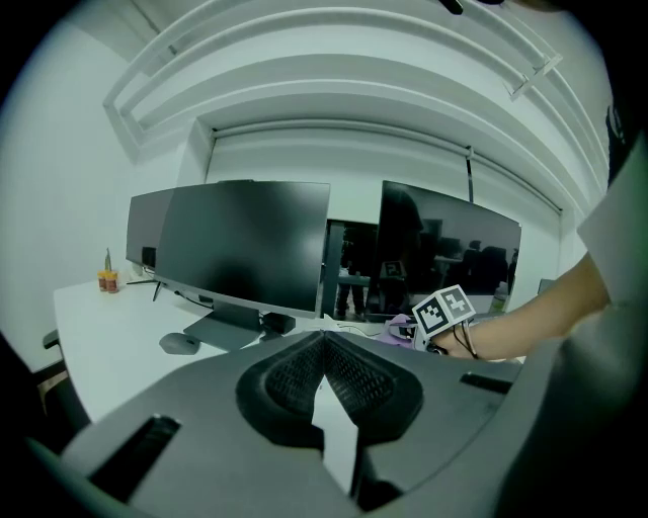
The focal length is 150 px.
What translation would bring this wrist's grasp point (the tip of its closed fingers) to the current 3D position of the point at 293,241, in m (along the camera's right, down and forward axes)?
(-0.080, -0.088, 0.238)

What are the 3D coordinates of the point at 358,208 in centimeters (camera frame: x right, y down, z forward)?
(18.3, -25.2, 78.5)

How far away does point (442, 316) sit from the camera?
199mm

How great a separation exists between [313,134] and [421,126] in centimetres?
65.1

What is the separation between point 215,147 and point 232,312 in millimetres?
1142

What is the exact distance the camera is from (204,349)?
12.02 inches

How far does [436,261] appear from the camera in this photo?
0.371 metres

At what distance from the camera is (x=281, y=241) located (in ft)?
1.145

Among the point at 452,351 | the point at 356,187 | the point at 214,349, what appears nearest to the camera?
the point at 452,351

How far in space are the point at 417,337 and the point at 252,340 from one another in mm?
405

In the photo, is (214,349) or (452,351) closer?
(452,351)

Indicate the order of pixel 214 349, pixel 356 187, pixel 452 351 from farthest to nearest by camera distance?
pixel 356 187
pixel 214 349
pixel 452 351

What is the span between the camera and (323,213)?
0.355 meters

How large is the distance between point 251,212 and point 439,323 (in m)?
0.458

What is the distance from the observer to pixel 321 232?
1.147 ft

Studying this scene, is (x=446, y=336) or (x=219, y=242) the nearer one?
(x=446, y=336)

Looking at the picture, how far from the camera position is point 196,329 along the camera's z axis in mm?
366

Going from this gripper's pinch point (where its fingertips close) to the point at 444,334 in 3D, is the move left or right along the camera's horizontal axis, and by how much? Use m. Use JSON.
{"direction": "right", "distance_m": 0.206}

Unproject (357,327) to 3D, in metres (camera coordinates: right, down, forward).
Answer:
(0.123, 0.262, 0.526)

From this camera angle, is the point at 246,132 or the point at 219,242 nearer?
the point at 219,242

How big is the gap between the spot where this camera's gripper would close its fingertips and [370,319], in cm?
33.9

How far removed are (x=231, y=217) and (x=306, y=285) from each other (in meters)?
0.267

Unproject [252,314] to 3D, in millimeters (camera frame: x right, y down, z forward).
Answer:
(-225, 183, 439)

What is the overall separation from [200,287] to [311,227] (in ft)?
1.101

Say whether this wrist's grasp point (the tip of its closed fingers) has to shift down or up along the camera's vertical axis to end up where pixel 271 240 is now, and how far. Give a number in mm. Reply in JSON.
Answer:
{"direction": "up", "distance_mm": 91}

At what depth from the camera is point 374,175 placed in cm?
76.9

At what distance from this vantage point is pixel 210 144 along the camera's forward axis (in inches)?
31.09
